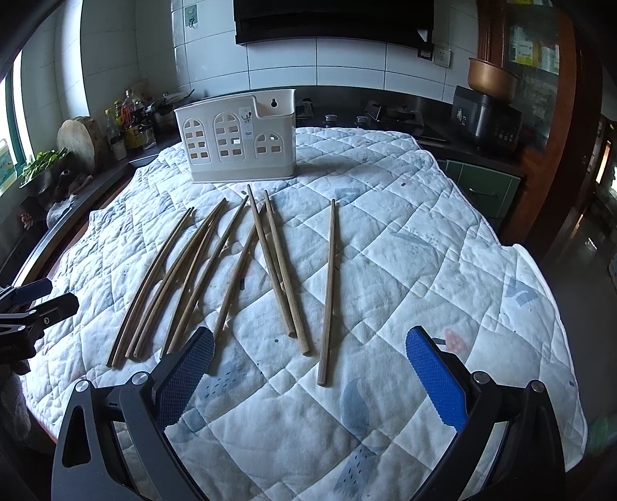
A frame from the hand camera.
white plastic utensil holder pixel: (236, 141)
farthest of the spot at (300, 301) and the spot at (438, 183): spot at (438, 183)
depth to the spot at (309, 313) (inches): 7.8
